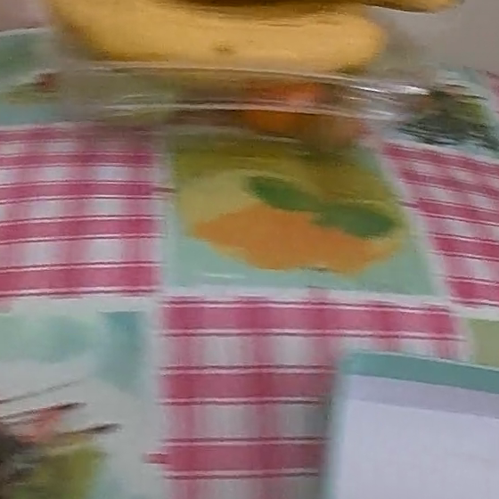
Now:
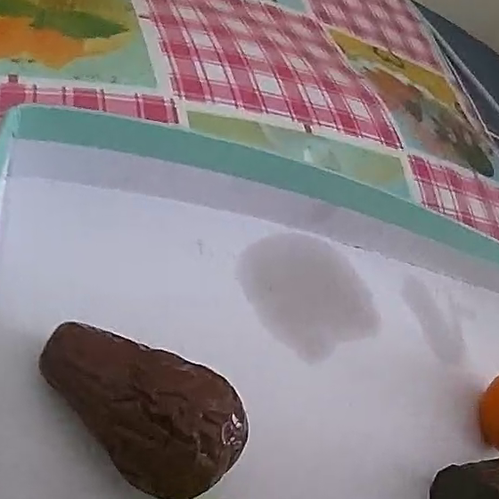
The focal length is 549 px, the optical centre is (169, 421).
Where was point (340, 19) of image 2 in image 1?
out of view
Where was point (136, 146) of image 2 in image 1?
[441, 379]
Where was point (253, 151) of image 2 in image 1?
out of view
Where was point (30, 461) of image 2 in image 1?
out of view
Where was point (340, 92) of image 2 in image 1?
out of view
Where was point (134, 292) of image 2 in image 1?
out of view
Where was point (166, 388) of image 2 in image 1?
out of view
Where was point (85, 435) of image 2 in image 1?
out of view
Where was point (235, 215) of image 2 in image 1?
out of view
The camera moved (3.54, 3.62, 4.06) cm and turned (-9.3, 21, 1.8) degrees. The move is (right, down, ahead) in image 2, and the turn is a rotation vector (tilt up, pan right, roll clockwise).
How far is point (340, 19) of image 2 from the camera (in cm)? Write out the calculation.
In image 1: out of view, so can't triangulate
Depth by eye ≈ 27.1 cm
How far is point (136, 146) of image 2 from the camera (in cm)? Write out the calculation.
In image 1: (441, 379)
Lens distortion: too large to triangulate
Depth by eye ≈ 15.0 cm
